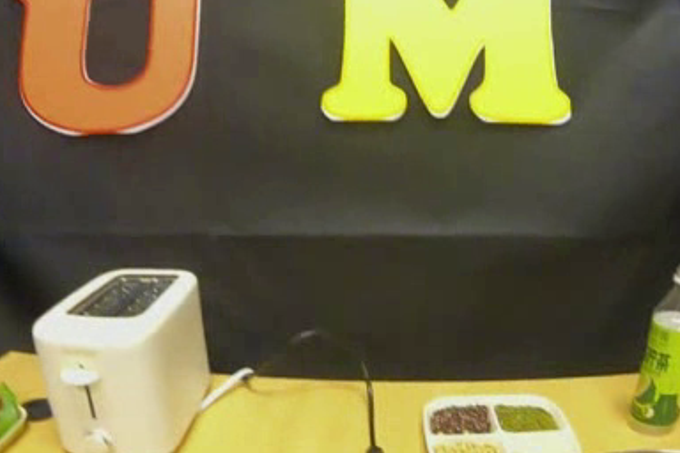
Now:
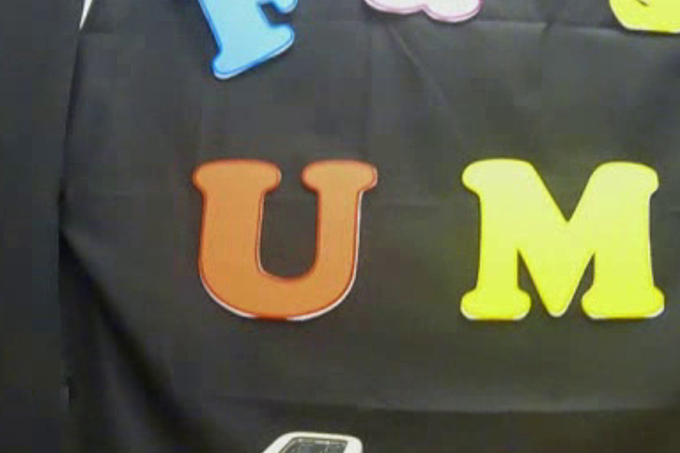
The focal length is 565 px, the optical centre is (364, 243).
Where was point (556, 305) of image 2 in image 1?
[439, 104]
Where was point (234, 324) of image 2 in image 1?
[59, 145]
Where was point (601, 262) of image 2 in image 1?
[492, 56]
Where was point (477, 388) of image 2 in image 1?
[342, 209]
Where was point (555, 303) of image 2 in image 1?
[437, 102]
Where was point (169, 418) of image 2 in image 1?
[1, 271]
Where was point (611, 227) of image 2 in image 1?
[505, 17]
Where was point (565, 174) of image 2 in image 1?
out of view
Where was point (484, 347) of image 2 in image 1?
[353, 157]
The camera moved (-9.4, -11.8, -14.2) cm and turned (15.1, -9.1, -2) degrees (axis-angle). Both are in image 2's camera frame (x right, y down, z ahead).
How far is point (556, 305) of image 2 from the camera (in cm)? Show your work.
Same point in image 1: (439, 104)
Lens distortion: too large to triangulate
Depth ≈ 86.9 cm
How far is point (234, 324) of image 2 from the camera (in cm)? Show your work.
Same point in image 1: (59, 145)
Lens distortion: too large to triangulate
Depth ≈ 91.8 cm
